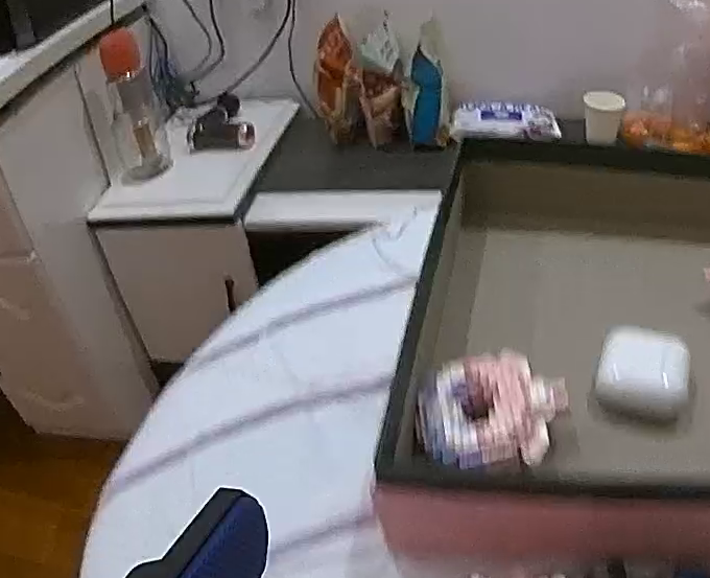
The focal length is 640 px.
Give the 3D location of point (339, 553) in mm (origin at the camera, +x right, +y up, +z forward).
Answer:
(-10, -107, 249)

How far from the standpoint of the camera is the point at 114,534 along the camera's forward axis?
272 millimetres

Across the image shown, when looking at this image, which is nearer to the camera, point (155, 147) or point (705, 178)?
point (705, 178)

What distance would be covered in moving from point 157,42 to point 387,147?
556 mm

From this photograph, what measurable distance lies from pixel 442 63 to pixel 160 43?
592 millimetres

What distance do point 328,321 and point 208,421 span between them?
0.088 metres

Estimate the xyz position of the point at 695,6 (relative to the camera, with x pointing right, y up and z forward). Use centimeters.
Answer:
(51.8, 46.5, 85.4)

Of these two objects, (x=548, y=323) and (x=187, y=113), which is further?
(x=187, y=113)

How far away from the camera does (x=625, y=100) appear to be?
3.422ft

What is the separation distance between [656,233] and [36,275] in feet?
3.071

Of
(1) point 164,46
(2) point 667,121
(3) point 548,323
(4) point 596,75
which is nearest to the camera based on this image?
(3) point 548,323

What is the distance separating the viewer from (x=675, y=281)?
1.107 feet

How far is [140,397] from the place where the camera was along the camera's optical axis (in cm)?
127.0

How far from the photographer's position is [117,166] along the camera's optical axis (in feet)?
3.708

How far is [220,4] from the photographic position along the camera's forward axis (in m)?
1.175

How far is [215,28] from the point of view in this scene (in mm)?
1211

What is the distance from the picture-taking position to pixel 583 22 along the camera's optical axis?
1055 millimetres

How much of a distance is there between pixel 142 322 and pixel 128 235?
216 mm

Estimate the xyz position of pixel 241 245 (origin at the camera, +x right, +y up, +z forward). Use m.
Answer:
(-0.189, 0.071, 1.051)

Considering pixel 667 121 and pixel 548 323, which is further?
pixel 667 121

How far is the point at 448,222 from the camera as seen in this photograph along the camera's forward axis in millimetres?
331

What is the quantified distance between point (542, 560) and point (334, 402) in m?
0.127

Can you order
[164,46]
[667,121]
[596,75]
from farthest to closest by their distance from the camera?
[164,46] > [596,75] > [667,121]
